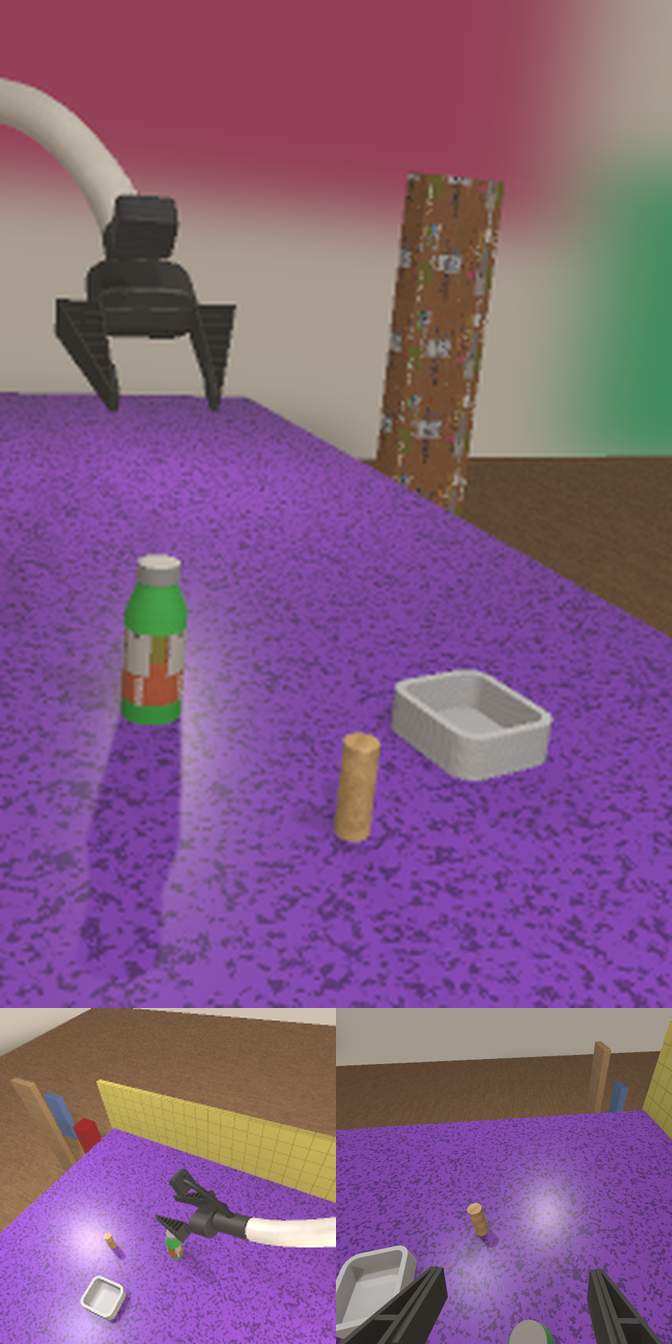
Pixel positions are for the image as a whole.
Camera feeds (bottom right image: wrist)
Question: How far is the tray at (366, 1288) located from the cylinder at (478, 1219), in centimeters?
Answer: Approx. 18.0 centimeters

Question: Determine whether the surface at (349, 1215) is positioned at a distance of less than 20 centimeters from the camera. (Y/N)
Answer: N

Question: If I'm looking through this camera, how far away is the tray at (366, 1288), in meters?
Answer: Approx. 0.356 meters

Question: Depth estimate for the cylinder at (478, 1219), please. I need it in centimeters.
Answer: Approx. 35.7 centimeters

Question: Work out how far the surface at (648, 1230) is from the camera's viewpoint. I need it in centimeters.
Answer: Approx. 33.9 centimeters

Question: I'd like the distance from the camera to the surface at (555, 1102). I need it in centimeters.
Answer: Approx. 274.2 centimeters

